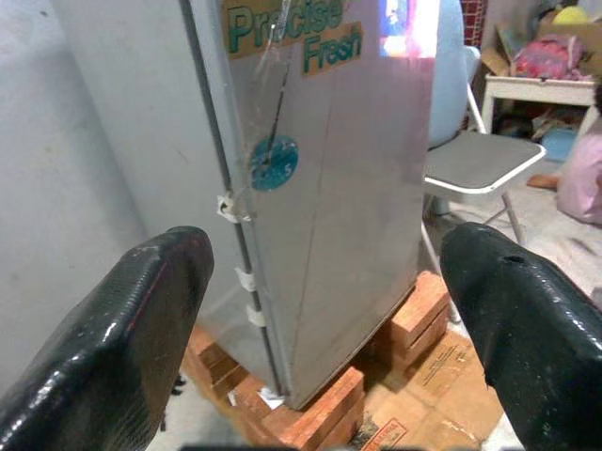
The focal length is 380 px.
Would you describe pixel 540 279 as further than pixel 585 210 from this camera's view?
No

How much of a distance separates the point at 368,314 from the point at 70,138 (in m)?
0.694

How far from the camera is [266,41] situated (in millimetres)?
392

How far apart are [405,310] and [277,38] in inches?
28.20

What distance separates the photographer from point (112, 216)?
0.864m

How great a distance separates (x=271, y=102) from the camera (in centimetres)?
42.5

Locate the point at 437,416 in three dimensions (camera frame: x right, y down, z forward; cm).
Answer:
(31.8, 44.8, 89.8)

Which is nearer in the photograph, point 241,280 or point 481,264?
point 481,264

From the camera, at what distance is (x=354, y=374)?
80.1cm

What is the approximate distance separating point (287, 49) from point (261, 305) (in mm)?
358

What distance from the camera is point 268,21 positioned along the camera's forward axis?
385mm

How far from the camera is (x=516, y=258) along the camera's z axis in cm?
7.7

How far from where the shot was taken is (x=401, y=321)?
0.902 meters

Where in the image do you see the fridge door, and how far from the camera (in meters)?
(320, 189), 0.539 meters

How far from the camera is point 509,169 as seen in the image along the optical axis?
3.293ft

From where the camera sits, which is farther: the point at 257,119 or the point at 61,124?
the point at 61,124

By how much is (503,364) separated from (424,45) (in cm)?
66.6

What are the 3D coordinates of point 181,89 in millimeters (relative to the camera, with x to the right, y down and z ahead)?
(-134, -151, 426)
